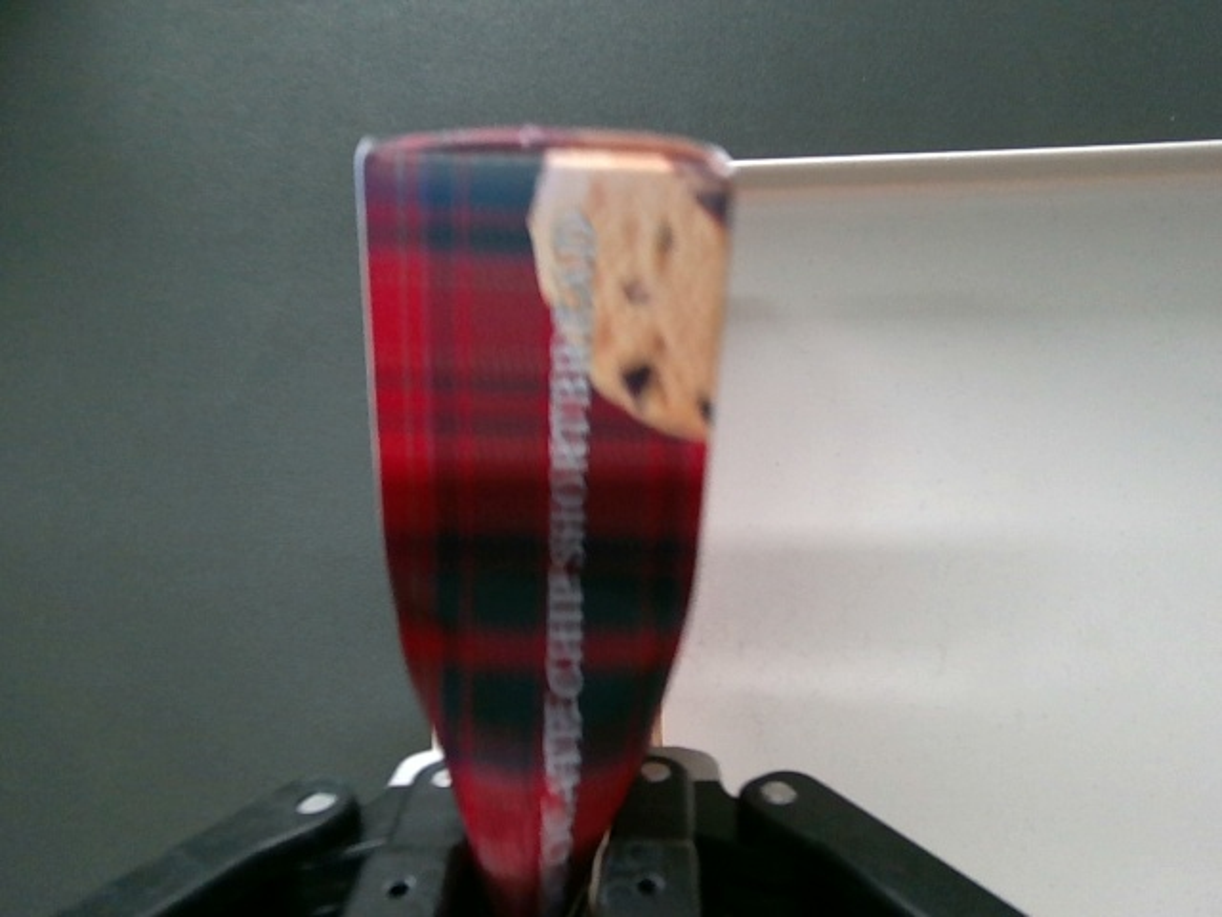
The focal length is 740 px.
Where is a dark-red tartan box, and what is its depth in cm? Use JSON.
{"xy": [545, 478], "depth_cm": 8.1}
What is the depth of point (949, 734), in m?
0.225
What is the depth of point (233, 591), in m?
0.249
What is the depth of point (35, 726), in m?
0.253
